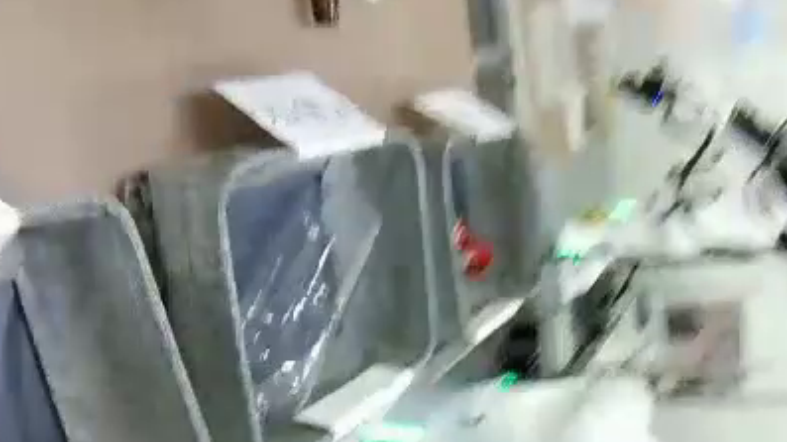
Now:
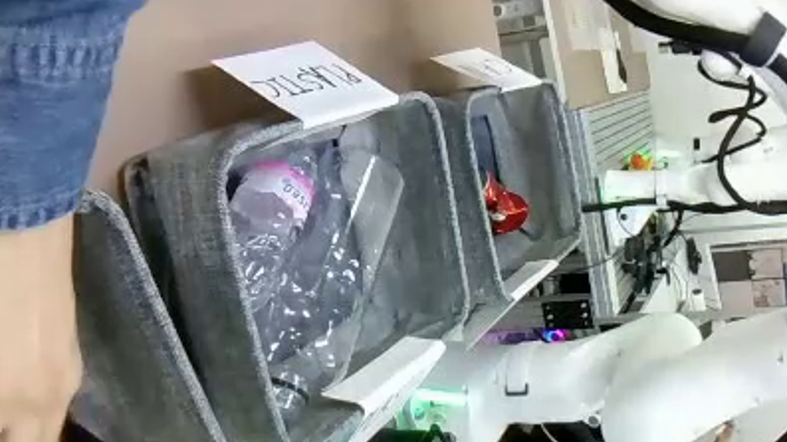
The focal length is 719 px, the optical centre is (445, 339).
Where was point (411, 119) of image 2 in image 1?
[393, 157]
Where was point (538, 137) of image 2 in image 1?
[507, 184]
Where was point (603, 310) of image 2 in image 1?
[552, 361]
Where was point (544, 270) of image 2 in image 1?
[505, 313]
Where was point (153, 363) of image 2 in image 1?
[147, 368]
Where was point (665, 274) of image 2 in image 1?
[613, 329]
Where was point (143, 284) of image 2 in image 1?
[148, 292]
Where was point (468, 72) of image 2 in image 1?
[447, 115]
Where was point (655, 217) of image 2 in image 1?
[606, 273]
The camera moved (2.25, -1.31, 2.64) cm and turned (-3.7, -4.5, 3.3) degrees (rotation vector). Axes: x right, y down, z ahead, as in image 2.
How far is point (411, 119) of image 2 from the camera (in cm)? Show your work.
In image 1: (393, 157)
Lens distortion: small
Without the rotation = (393, 157) rotated by (3.7, 4.5, -3.3) degrees = (437, 109)
Shift in x = 437 − 411 = 26 px
Pixels from centre = 437 − 445 = -8 px
Depth = (focal length × move right − pixels from centre × move ahead) / shift = (719 × 2.25 − (-8) × 2.64) / 26 = (1617.75 − (-21.12)) / 26 = 1638.87 / 26 = 63.0 cm
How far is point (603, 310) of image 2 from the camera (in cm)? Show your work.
In image 1: (552, 361)
Lens distortion: small
Without the rotation = (552, 361) rotated by (3.7, 4.5, -3.3) degrees = (610, 307)
Shift in x = 610 − 603 = 7 px, too small to triangulate
Depth by eye ≈ 208.6 cm
